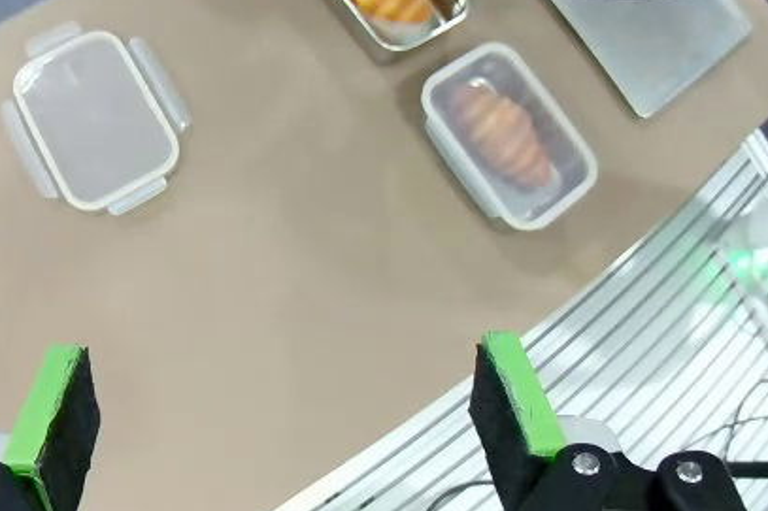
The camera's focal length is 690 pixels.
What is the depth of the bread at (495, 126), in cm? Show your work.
Actual span ≈ 14.3 cm
Opposite edges: (458, 89), (550, 181)
Apparent span = √((550 - 458)² + (181 - 89)²) = 130 px
Distance from the camera = focal length × actual span / apparent span = 690 × 14.3 / 130 = 75.9 cm
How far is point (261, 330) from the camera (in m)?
0.65
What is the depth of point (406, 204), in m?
0.71
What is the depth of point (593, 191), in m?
0.73
